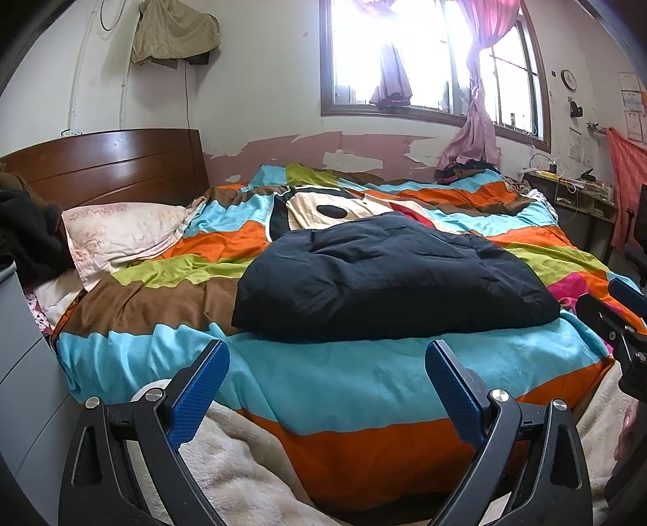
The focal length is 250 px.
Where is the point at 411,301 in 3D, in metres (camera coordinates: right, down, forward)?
(0.108, 0.032, 0.291)

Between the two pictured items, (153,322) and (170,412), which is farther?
(153,322)

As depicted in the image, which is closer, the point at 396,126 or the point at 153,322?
the point at 153,322

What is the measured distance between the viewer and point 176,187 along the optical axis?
1.205 m

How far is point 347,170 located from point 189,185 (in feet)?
3.321

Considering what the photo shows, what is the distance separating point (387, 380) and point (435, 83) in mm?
1838

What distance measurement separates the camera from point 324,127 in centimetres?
137.1

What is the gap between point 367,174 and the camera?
1364 mm

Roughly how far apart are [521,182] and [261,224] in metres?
1.667

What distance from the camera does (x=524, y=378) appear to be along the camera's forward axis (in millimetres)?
225

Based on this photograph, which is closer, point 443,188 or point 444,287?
point 444,287

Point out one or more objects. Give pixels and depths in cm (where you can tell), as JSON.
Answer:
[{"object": "cream blanket", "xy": [242, 465], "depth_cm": 16.9}, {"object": "window", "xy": [428, 56]}, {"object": "dark navy padded garment", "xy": [388, 275], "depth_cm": 30.4}, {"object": "grey cabinet", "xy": [24, 364]}, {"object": "pillow", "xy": [121, 235], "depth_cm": 50.2}, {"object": "striped bedspread", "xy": [324, 377], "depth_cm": 25.8}]

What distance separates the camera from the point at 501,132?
1.201 meters

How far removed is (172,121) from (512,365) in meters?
1.809

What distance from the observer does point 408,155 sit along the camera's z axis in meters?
1.396

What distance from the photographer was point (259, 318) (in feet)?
0.969

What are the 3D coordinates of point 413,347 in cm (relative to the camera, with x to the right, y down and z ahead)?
(11.0, 8.9, 28.1)

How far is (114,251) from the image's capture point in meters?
0.454
